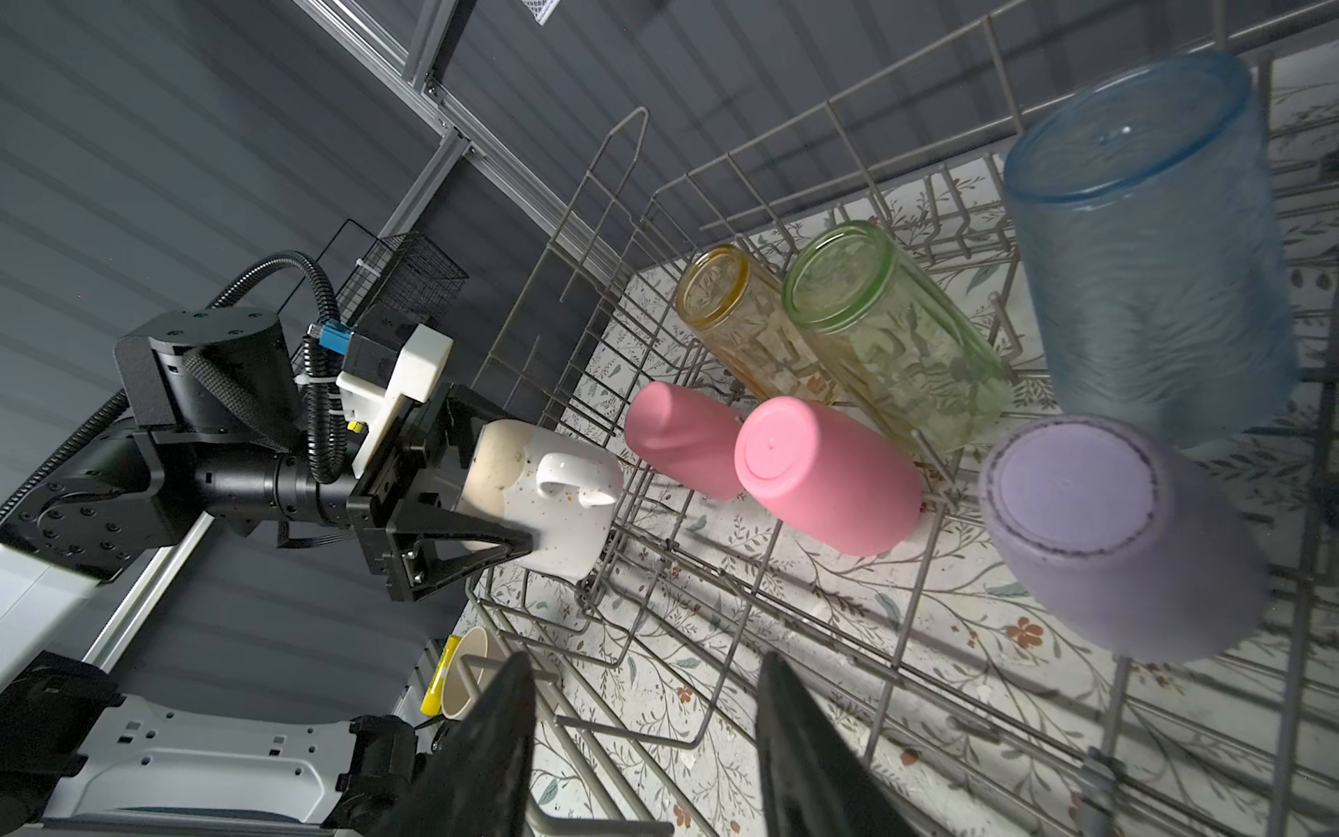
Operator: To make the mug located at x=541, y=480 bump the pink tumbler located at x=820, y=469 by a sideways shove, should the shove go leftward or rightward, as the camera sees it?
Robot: rightward
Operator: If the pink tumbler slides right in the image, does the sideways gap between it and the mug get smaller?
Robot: no
